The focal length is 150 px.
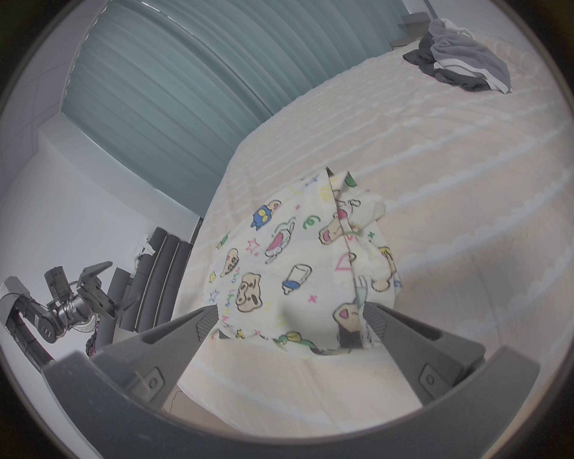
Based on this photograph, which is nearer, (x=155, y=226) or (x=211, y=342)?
(x=211, y=342)

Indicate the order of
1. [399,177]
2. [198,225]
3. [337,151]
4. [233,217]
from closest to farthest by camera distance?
[399,177], [337,151], [233,217], [198,225]

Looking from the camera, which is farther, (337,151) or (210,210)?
(210,210)

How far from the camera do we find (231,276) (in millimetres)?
215

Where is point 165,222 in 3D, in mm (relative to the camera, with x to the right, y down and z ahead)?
(-1519, -92, 1637)

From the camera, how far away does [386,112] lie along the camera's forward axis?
0.830ft

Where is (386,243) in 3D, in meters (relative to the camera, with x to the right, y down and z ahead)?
(0.108, 0.015, 0.149)

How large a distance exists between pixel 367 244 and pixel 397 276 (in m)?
0.042

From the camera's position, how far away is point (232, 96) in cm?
101.5

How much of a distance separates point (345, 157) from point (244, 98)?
4.384 ft

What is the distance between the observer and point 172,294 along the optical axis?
1422 millimetres

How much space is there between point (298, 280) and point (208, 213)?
630mm

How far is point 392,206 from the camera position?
165 millimetres

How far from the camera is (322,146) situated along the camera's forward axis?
334 mm

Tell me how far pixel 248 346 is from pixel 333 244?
180 millimetres

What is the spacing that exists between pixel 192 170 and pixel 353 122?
180.6cm

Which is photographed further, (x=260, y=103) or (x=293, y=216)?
(x=260, y=103)

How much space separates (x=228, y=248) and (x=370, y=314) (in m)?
0.236

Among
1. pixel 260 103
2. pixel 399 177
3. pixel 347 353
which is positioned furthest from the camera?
pixel 260 103

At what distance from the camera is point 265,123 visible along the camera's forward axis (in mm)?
1010

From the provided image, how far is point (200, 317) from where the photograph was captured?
7.0cm

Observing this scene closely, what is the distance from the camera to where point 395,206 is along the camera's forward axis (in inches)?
6.40

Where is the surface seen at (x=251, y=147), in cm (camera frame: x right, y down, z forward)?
(-19.4, -45.6, 78.5)
